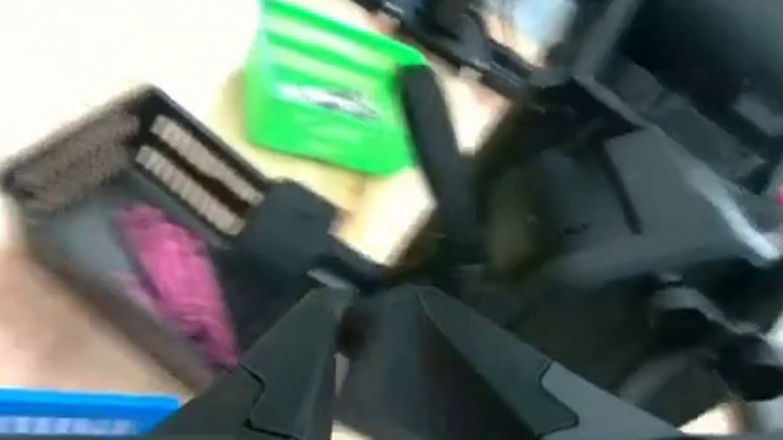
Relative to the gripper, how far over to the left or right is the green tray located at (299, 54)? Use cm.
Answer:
Left 3.3cm.
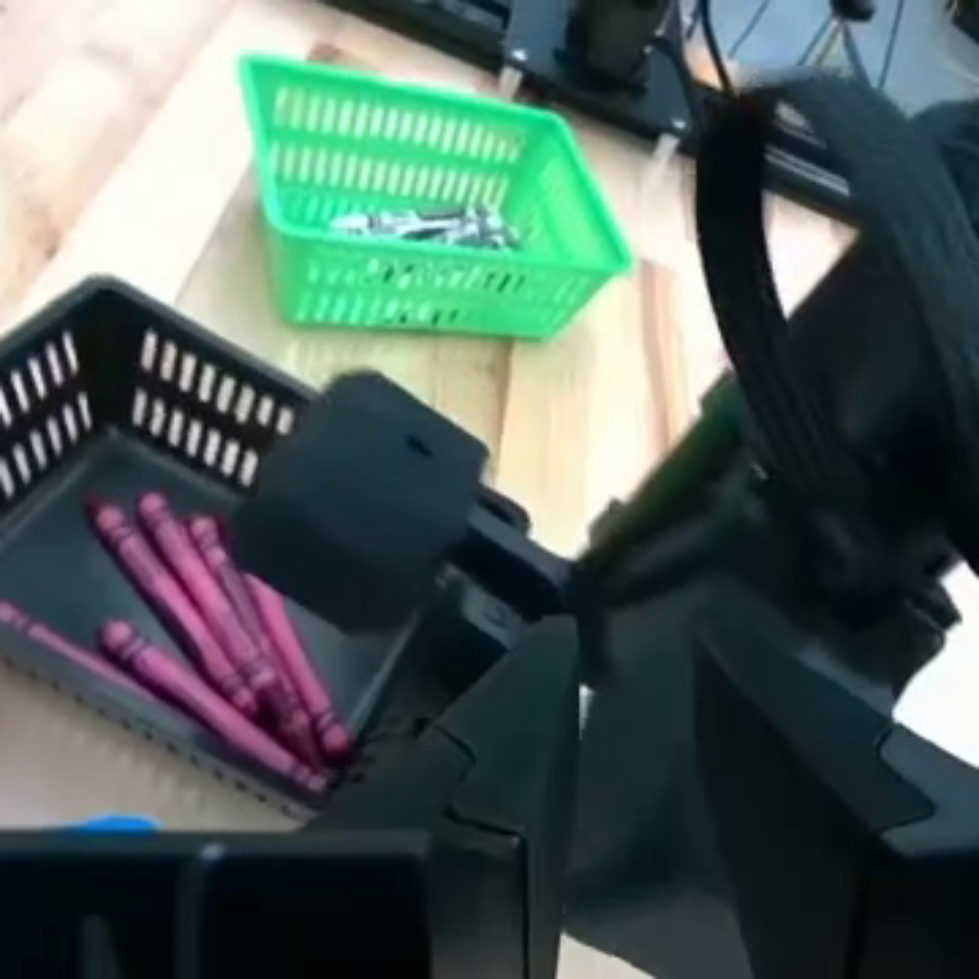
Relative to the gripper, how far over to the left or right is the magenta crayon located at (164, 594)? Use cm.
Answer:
Left 13.3cm.
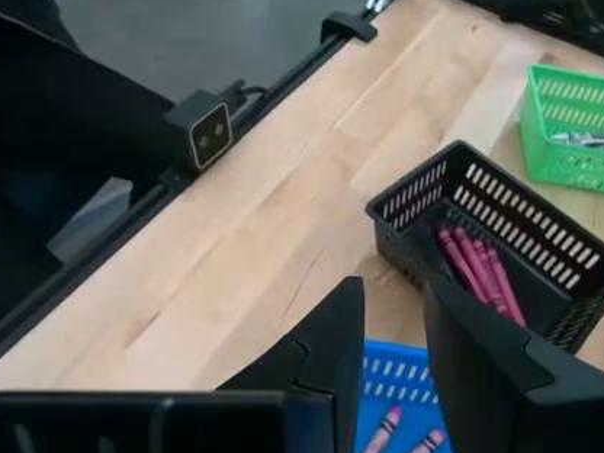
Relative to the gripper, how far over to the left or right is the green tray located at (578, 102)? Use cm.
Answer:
Right 21.4cm.
